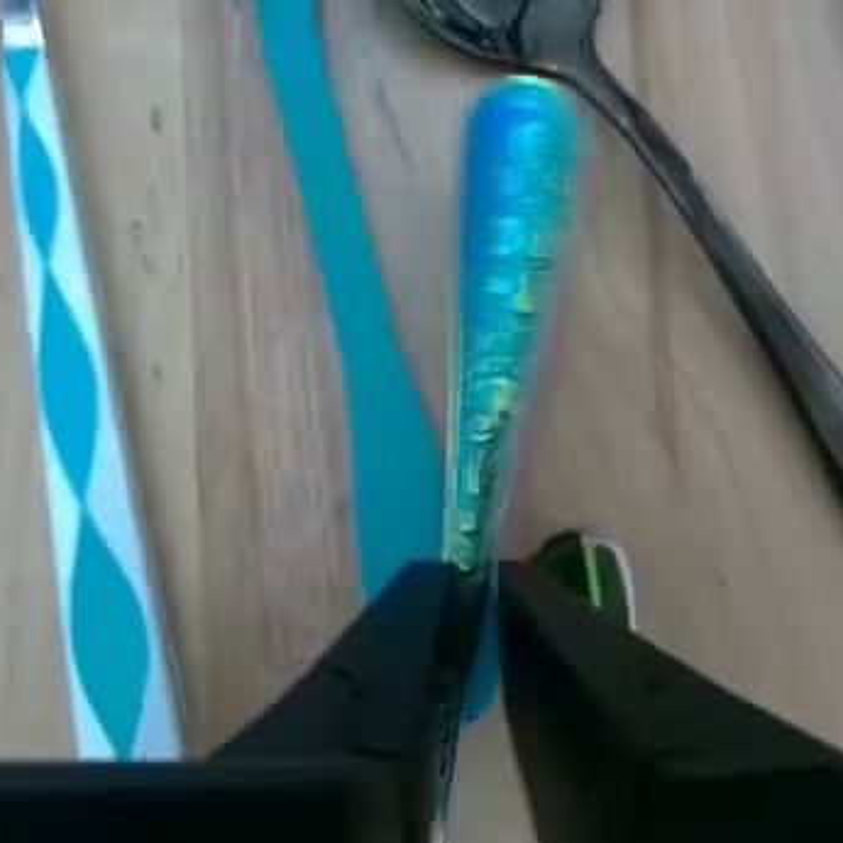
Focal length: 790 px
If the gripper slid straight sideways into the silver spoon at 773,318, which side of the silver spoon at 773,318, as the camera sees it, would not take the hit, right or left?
right
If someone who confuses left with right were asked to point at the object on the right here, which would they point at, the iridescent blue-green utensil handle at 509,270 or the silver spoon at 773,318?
the iridescent blue-green utensil handle
